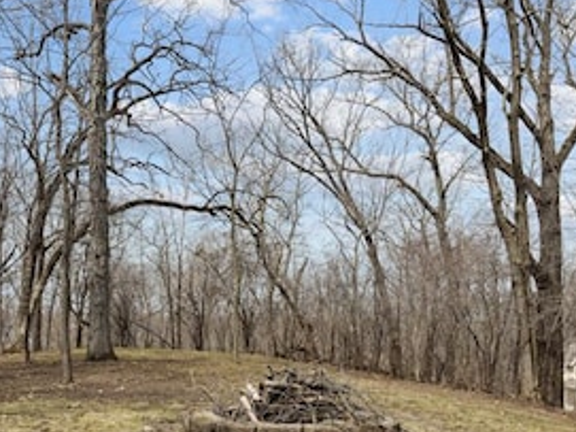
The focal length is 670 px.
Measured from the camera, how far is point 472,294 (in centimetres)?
2347

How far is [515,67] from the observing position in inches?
496

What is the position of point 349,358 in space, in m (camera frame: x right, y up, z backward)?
(2.18, -5.23, -24.38)

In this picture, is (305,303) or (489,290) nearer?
(489,290)

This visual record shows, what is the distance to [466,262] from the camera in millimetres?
21666

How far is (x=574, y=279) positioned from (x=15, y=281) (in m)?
21.9

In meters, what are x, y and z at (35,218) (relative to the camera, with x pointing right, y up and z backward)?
(-5.63, -0.05, -14.47)

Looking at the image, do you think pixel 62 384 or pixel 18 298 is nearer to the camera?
pixel 62 384

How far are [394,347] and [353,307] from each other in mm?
6483

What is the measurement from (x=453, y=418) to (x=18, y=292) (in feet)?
84.9

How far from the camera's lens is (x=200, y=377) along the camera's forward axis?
1054cm

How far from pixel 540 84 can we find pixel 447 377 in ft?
42.8

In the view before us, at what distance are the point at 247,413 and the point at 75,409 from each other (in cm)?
228

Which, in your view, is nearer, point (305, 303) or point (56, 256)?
point (56, 256)

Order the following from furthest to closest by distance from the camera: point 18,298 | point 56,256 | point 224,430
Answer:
point 18,298 → point 56,256 → point 224,430

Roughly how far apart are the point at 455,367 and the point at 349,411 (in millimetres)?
20848

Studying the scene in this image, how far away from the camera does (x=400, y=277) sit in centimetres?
2483

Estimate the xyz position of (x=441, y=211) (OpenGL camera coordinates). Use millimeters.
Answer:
(4055, 4, -19140)

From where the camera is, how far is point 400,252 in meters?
24.7

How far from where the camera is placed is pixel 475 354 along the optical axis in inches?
1027

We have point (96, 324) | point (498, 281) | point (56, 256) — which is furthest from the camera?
point (498, 281)

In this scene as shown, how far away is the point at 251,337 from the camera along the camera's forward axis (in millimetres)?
29127

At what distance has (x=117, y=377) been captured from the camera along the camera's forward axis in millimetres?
10254
